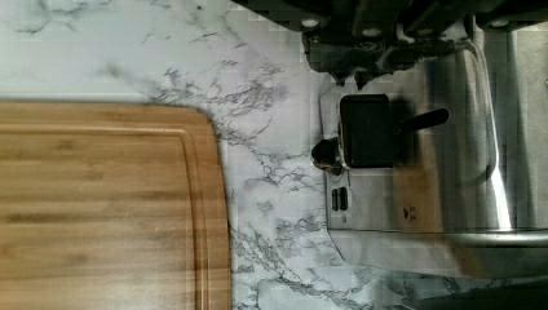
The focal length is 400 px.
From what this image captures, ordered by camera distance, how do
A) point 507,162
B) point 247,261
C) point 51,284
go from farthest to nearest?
1. point 247,261
2. point 51,284
3. point 507,162

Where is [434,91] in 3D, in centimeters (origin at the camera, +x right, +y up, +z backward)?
(7.2, 2.8, -18.5)

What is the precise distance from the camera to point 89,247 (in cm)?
28.1

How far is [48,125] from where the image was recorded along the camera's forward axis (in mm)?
289

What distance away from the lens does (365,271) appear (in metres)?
0.335

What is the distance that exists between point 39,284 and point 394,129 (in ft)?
0.829

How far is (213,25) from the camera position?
0.344 meters

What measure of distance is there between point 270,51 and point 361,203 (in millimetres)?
169

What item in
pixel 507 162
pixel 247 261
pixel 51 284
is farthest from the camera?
pixel 247 261

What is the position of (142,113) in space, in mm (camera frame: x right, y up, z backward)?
(-104, 29, -304)

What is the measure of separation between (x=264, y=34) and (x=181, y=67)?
0.257 feet

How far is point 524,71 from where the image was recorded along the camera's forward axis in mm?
171

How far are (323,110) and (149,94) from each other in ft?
0.465

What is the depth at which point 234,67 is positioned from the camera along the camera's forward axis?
34.2 centimetres

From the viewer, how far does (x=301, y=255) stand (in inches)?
12.87

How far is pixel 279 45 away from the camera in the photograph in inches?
13.90

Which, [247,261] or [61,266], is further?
[247,261]

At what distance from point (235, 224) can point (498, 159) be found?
0.674ft

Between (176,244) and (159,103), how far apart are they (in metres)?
0.114

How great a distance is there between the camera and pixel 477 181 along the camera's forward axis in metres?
0.173

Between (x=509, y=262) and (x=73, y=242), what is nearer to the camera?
(x=509, y=262)

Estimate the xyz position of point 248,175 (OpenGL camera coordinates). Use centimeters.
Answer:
(-2.6, -2.0, -32.9)
